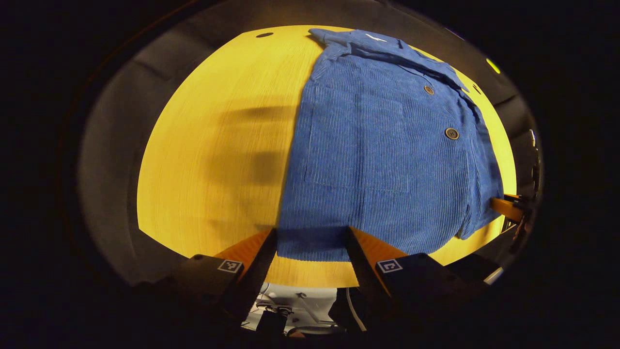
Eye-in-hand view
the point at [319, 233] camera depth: 14 centimeters
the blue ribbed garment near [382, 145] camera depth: 15 centimeters
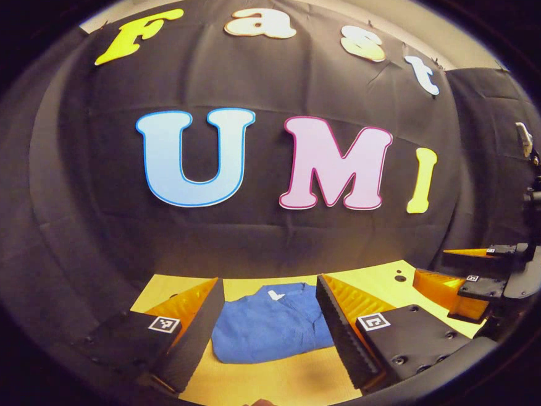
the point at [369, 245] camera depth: 68 centimeters
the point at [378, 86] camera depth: 47 centimeters
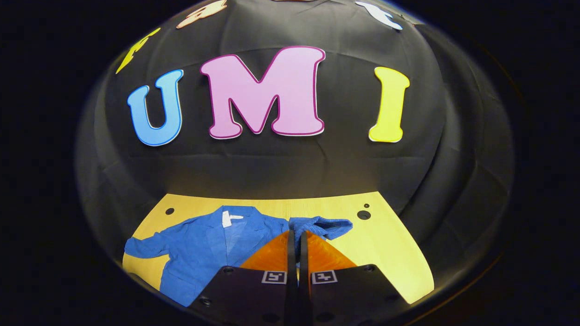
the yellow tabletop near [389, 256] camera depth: 29 centimeters
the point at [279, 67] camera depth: 32 centimeters
